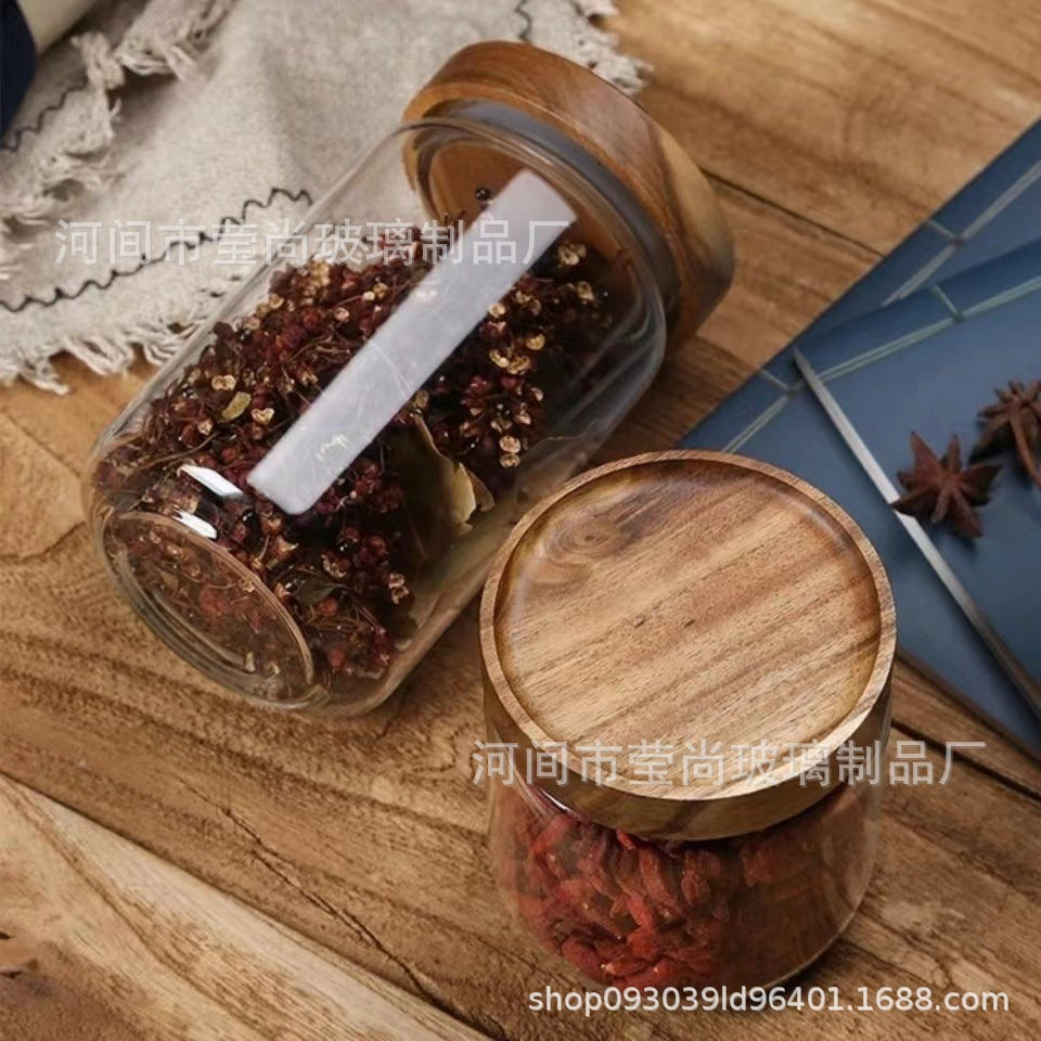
Could you estimate how far the star anise located at (946, 488) is from the camera?
a. 159 cm
b. 101 cm
c. 65 cm

c.

How far is the spot at (788, 547) from me, looking through this camera?
a. 57 cm
b. 88 cm

a.

Camera-wise, the wooden lid on upright jar located at (689, 643) or the spot at (492, 318), which is closer?
a. the wooden lid on upright jar located at (689, 643)
b. the spot at (492, 318)

a.

Give the depth of the glass jar on side located at (394, 397) relative to the camera.
a. 133 cm
b. 586 cm
c. 280 cm
d. 64 cm

d.

